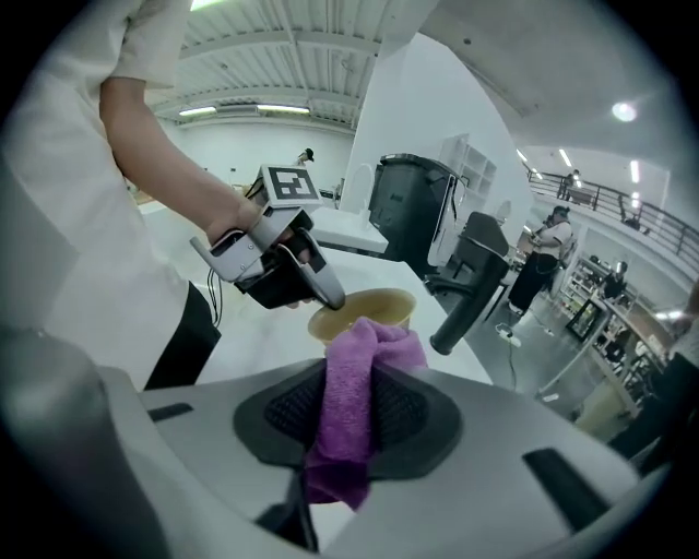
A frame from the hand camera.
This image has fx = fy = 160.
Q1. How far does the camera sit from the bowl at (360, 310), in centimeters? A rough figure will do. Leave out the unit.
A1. 21

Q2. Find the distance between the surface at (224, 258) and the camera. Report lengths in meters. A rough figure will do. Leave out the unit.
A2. 0.14

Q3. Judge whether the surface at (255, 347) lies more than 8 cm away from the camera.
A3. Yes.

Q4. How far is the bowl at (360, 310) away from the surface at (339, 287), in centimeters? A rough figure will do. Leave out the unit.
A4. 4

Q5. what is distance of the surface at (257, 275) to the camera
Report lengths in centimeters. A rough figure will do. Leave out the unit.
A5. 16

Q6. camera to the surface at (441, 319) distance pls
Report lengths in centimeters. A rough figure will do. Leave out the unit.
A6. 31

